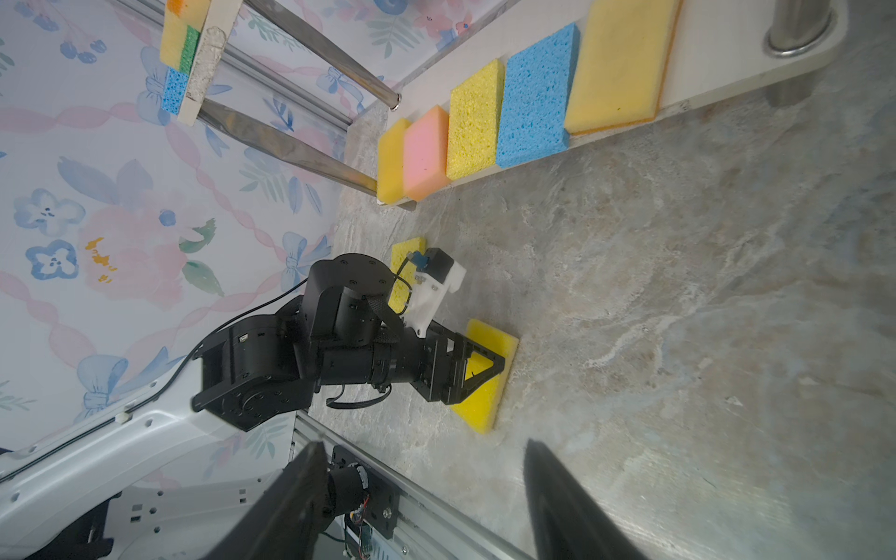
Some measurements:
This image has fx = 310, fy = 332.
Measured in the wrist cam image, the pale yellow sponge at x=474, y=121's vertical distance from the end effector's aim line is 0.077 m up.
Along the gripper's pointing direction, the pale yellow sponge at x=474, y=121 lies ahead of the fingertips by 0.368 m.
The left-right offset of the pale yellow sponge at x=474, y=121 with respect to the end effector is 0.067 m right.
